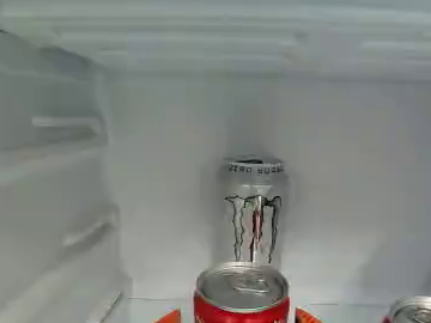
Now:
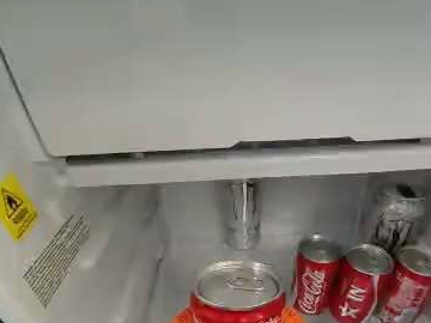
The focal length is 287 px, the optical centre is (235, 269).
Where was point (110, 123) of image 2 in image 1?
out of view
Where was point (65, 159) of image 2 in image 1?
out of view
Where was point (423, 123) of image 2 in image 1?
out of view
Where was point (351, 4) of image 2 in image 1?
out of view
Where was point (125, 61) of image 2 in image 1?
out of view
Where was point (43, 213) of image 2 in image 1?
out of view
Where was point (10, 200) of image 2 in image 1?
out of view
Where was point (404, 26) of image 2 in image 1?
out of view
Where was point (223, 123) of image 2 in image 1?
out of view
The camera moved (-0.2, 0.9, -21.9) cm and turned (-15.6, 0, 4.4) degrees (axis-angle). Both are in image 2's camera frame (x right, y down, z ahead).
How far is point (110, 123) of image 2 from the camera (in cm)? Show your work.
Match in image 1: out of view, so can't triangulate
Depth by eye ≈ 17.5 cm
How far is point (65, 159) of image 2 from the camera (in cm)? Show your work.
Match in image 1: out of view, so can't triangulate
Depth by eye ≈ 19.5 cm
